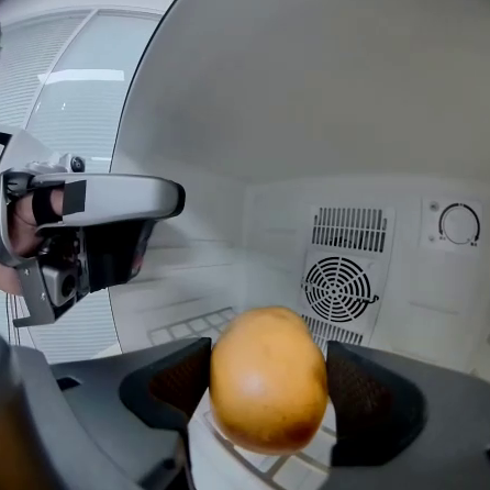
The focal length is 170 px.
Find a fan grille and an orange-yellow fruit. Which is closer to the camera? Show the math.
Fan grille: at (336, 286), depth ≈ 18.3 cm
Orange-yellow fruit: at (267, 366), depth ≈ 6.5 cm
Compare the depths: 6.5 < 18.3
Closer: orange-yellow fruit
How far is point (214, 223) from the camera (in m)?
0.243
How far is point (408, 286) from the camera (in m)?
0.144
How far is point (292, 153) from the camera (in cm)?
14.8
